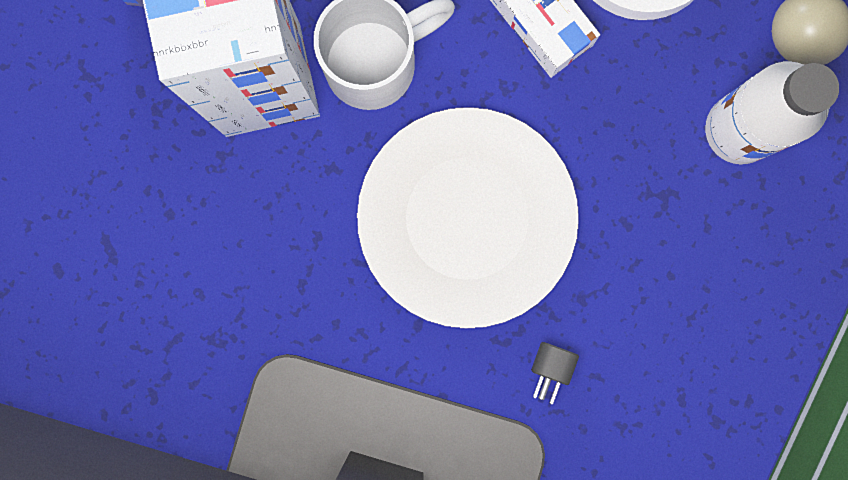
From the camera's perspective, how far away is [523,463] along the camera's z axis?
0.85 m

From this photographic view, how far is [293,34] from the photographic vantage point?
30.40 inches

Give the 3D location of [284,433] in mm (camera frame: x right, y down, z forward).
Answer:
(-101, 140, 852)

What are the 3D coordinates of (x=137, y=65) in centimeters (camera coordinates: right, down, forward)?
(-21.4, -13.0, 87.8)

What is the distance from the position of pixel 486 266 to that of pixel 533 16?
0.18 meters

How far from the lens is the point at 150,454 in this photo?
760 millimetres

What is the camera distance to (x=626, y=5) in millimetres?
855

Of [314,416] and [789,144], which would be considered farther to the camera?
[314,416]

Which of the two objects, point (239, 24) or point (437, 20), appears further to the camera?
point (437, 20)

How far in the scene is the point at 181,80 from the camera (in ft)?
2.19

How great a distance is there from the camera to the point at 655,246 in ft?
2.85

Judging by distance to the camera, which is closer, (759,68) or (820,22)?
(820,22)

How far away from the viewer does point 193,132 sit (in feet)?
2.87

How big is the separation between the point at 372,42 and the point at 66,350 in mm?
321

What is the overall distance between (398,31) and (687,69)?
21.7 centimetres

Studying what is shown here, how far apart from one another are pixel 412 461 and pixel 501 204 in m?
0.20

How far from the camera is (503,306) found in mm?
854
